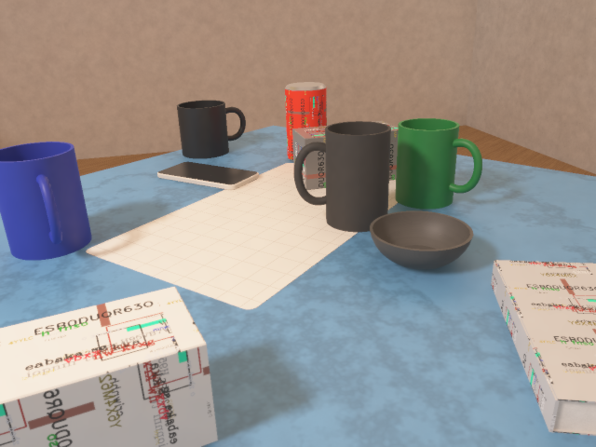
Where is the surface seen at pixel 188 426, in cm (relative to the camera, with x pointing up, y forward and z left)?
(-11.6, 30.1, 6.3)

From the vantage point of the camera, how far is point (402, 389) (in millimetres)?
351

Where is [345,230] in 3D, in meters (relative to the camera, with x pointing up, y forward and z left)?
(-0.008, 0.597, -0.053)

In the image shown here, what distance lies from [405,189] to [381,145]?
112 mm

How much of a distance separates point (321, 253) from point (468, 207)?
0.738 feet

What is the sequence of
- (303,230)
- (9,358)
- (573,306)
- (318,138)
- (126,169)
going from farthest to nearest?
1. (126,169)
2. (318,138)
3. (303,230)
4. (573,306)
5. (9,358)

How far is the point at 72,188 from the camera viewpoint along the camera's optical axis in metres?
0.55

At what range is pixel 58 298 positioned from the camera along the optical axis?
47.8cm

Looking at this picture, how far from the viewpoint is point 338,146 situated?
0.56 metres

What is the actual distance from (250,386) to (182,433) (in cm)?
6.7

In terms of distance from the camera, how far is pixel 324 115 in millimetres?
838

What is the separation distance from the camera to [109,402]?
274 millimetres

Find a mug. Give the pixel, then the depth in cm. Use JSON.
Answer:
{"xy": [351, 173], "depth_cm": 56.8}

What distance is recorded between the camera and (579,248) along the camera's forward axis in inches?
21.24

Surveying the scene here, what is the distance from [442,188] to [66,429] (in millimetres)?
502

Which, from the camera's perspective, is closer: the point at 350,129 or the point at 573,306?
the point at 573,306

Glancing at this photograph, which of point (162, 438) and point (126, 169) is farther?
point (126, 169)

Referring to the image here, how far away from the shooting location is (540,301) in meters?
0.40
